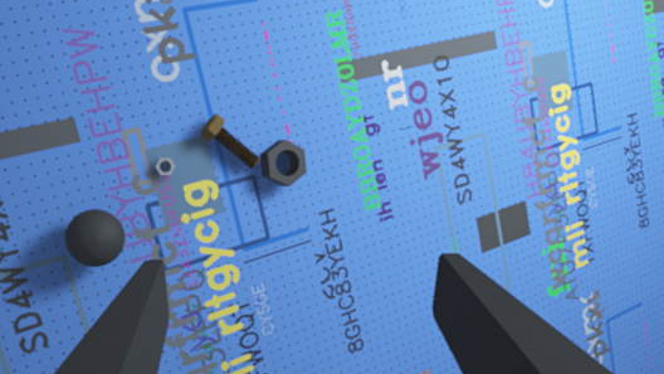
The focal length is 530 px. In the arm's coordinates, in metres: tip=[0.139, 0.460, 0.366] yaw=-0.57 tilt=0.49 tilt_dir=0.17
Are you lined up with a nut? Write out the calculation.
Nut: at (167, 160)
Where the gripper would land: (122, 213)
Offset right in the picture ≈ 0.034 m
Offset up in the picture ≈ 0.038 m
Picture right, in the arm's axes = (cos(yaw), sin(yaw)) = (cos(-0.57), sin(-0.57)) = (0.842, -0.540)
Picture up, in the arm's axes = (-sin(yaw), cos(yaw)) = (0.540, 0.842)
Move = offset right * picture right + offset up * picture up = 0.034 * (0.842, -0.540) + 0.038 * (0.540, 0.842) = (0.049, 0.014) m
Target = tip + move = (0.139, 0.460) + (0.049, 0.014) = (0.188, 0.474) m
Distance to move = sqrt(0.049^2 + 0.014^2) = 0.051 m
Lined up (within 0.02 m)? 0.051 >= 0.02, so no
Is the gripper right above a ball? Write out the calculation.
Ball: at (94, 238)
Where the gripper would land: (122, 213)
Offset right in the picture ≈ -0.023 m
Offset up in the picture ≈ -0.012 m
Picture right, in the arm's axes = (cos(yaw), sin(yaw)) = (cos(-0.57), sin(-0.57)) = (0.842, -0.540)
Picture up, in the arm's axes = (-sin(yaw), cos(yaw)) = (0.540, 0.842)
Move = offset right * picture right + offset up * picture up = -0.023 * (0.842, -0.540) + (-0.012) * (0.540, 0.842) = (-0.026, 0.002) m
Target = tip + move = (0.139, 0.460) + (-0.026, 0.002) = (0.113, 0.462) m
Distance to move = sqrt((-0.026)^2 + 0.002^2) = 0.026 m
Lined up (within 0.02 m)? 0.026 >= 0.02, so no
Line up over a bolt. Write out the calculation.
Bolt: at (228, 140)
Where the gripper would land: (122, 213)
Offset right in the picture ≈ 0.079 m
Offset up in the picture ≈ 0.053 m
Picture right, in the arm's axes = (cos(yaw), sin(yaw)) = (cos(-0.57), sin(-0.57)) = (0.842, -0.540)
Picture up, in the arm's axes = (-sin(yaw), cos(yaw)) = (0.540, 0.842)
Move = offset right * picture right + offset up * picture up = 0.079 * (0.842, -0.540) + 0.053 * (0.540, 0.842) = (0.095, 0.002) m
Target = tip + move = (0.139, 0.460) + (0.095, 0.002) = (0.234, 0.462) m
Distance to move = sqrt(0.095^2 + 0.002^2) = 0.095 m
Lined up already (within 0.02 m)? 0.095 >= 0.02, so no
